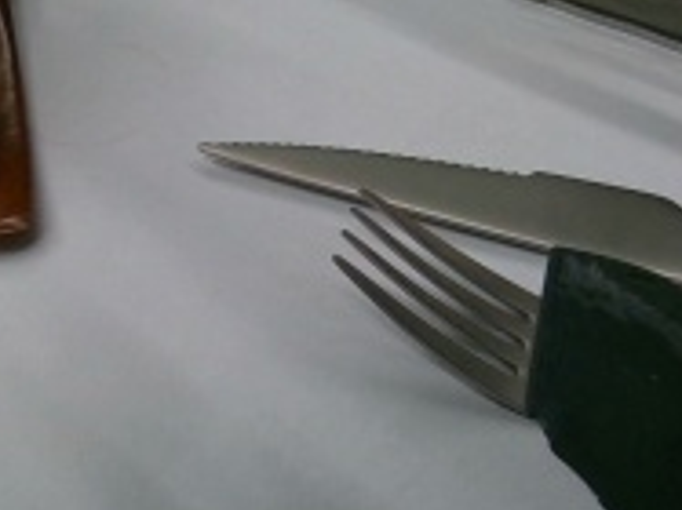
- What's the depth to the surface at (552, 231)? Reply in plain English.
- Depth: 6.6 in.
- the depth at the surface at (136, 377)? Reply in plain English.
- It's 5.8 in away.
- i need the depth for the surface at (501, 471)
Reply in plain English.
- Approximately 5.5 in.
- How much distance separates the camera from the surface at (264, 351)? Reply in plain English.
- 6.0 in.
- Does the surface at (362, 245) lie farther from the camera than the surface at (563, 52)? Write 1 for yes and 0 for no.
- 0
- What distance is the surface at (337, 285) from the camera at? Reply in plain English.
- The camera is 6.4 in from the surface at (337, 285).
